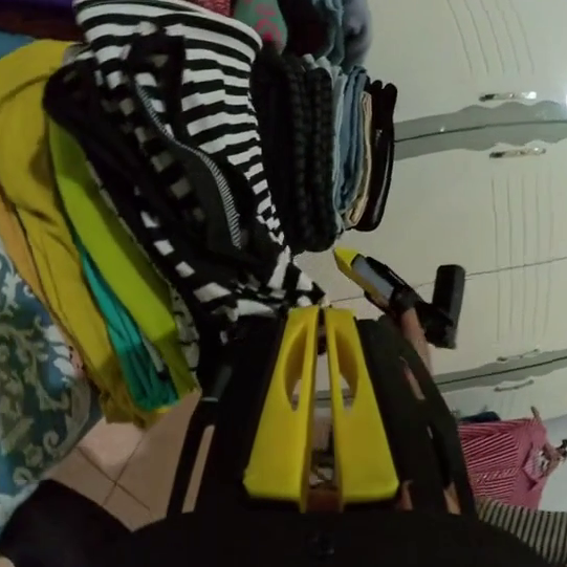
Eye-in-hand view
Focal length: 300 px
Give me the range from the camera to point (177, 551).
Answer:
4.0 cm
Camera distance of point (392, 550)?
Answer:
3.7 cm
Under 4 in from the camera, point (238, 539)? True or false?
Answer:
true
